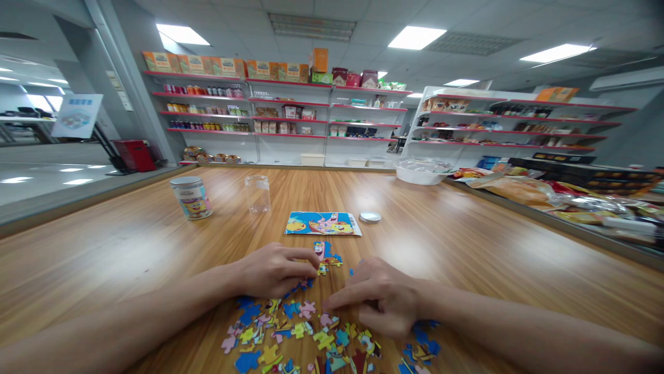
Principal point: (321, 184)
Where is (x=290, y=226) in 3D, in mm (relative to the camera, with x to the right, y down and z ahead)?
(-69, 125, 366)

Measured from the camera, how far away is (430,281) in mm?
214

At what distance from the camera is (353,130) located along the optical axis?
275.2 cm

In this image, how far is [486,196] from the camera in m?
0.578

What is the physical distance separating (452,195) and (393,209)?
0.994ft

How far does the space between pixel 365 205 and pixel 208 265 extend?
0.399 meters

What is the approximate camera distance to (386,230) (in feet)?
1.233

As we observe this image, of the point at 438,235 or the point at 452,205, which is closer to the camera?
the point at 438,235

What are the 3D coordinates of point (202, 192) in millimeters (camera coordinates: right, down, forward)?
(-268, 23, 364)

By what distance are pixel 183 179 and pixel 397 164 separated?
795mm

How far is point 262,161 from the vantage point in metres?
3.020

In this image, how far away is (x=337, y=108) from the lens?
2.579m

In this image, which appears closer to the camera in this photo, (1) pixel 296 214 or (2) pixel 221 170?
(1) pixel 296 214

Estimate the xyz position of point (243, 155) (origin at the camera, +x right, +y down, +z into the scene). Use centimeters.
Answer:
(-152.4, -75.7, 316.3)

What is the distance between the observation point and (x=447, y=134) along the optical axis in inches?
122.14

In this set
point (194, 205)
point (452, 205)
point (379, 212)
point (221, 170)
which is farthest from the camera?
point (221, 170)

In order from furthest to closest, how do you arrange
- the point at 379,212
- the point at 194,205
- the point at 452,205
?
the point at 452,205, the point at 379,212, the point at 194,205

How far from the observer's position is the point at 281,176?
72.9cm

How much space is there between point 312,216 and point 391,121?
3.314m

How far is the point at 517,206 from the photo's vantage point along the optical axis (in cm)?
52.7

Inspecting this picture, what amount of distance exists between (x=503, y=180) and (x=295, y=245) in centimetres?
87.3

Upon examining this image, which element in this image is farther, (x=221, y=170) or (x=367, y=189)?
(x=221, y=170)

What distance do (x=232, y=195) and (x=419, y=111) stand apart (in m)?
3.326
